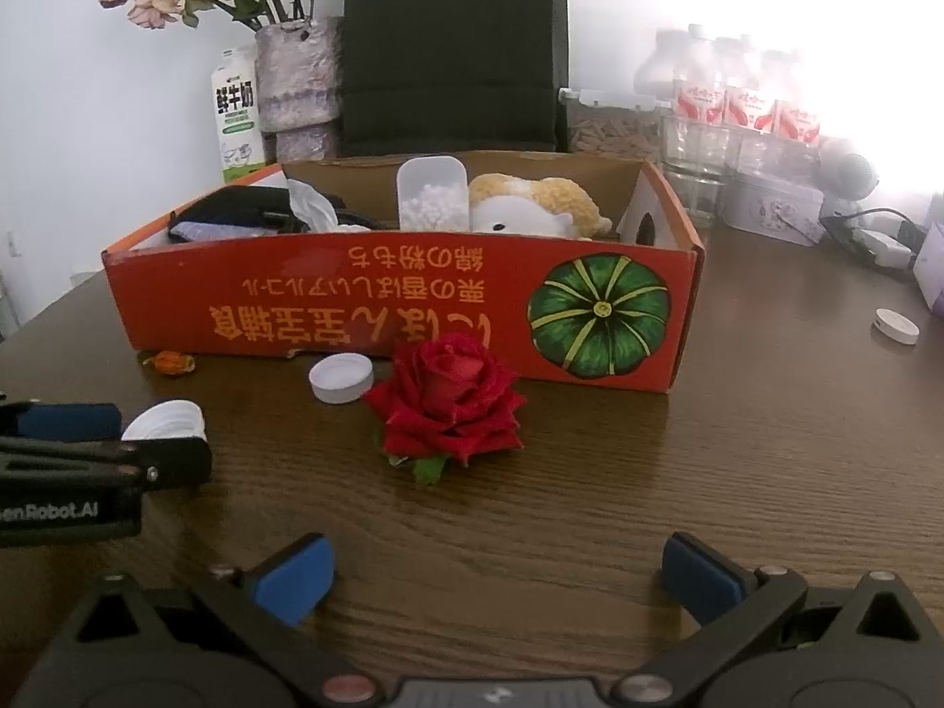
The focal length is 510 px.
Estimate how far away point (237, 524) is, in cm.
16.8
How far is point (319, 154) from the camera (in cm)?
56.1
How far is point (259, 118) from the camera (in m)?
0.53
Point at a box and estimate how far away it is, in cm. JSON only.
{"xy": [599, 313], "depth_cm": 20.6}
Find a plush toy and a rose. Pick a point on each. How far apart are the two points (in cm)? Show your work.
Plush toy: at (504, 202), depth ≈ 30.4 cm
Rose: at (447, 399), depth ≈ 18.1 cm
Gap across the image ≈ 13.3 cm
Depth gap = 30.4 - 18.1 = 12.3 cm
Distance = √(gap across the image² + depth gap²) = √(13.3² + 12.3²) = 18.1 cm
